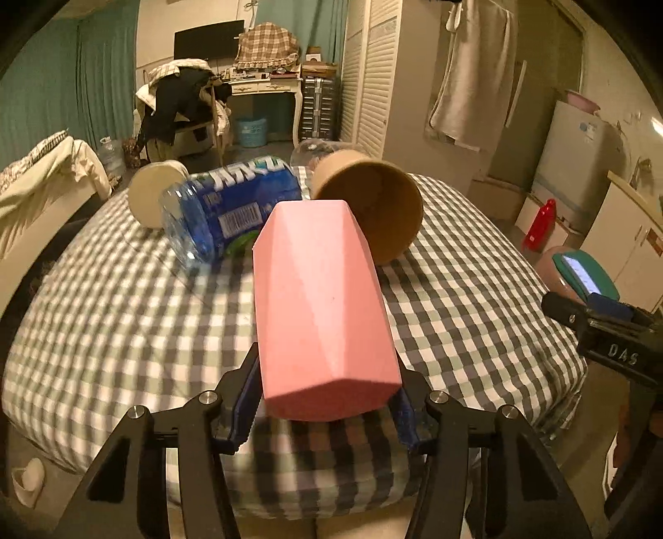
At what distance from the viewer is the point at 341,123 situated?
6.769ft

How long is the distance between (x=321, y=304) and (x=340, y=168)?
0.109 meters

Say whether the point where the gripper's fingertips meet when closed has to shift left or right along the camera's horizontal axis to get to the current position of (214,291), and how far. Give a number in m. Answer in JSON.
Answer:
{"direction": "left", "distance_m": 0.078}

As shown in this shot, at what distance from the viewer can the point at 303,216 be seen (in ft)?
0.376

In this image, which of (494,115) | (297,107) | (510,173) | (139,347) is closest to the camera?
(139,347)

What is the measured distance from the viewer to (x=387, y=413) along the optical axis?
12.0 centimetres

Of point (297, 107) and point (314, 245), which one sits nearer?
point (314, 245)

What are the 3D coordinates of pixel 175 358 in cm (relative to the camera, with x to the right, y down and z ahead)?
(-8.9, 4.5, 13.1)

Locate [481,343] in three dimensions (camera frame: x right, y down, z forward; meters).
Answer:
(0.116, 0.043, 0.156)

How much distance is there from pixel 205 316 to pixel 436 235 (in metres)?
0.238

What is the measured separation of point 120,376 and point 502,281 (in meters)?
0.325

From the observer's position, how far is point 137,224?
236mm

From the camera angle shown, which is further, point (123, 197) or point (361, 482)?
point (123, 197)

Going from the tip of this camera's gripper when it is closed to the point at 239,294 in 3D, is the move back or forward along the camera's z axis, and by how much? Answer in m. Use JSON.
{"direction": "forward", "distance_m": 0.044}

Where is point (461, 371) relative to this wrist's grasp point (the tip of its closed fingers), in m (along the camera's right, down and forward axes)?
(0.090, 0.022, 0.009)

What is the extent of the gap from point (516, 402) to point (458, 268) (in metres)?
0.135

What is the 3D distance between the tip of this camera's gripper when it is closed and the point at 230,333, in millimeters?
60

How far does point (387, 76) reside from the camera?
100.7cm

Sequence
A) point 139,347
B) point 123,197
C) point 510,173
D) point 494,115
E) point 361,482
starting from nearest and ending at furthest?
point 361,482 → point 139,347 → point 123,197 → point 494,115 → point 510,173

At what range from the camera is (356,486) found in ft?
0.304

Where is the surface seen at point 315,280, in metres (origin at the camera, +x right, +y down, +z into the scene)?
(-0.002, -0.001, 0.092)

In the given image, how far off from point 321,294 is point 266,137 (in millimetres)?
2611

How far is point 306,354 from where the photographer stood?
0.079m

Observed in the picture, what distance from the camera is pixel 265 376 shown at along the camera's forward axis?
81mm

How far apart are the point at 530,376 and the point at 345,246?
171 millimetres

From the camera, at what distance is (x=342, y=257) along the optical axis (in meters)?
0.100

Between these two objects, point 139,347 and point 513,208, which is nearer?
point 139,347
